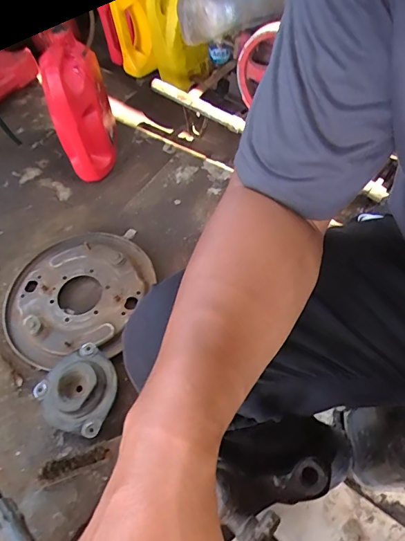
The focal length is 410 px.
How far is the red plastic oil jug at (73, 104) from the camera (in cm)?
96.4
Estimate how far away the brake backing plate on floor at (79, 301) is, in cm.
83.9
